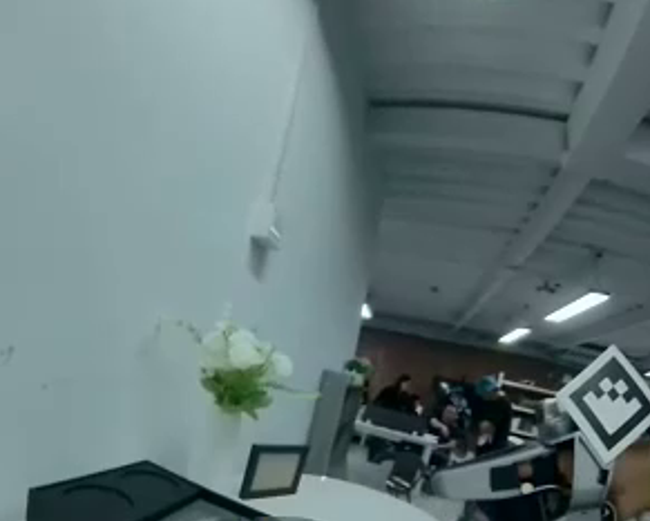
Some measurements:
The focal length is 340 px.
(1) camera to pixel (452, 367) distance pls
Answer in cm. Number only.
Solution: 403.2
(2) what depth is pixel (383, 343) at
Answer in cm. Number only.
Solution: 408.0
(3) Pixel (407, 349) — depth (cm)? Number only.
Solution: 406.9
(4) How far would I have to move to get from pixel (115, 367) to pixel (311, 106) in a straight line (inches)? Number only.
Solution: 38.3
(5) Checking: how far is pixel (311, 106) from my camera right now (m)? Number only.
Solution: 1.092
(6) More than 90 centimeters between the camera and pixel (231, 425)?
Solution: Nope
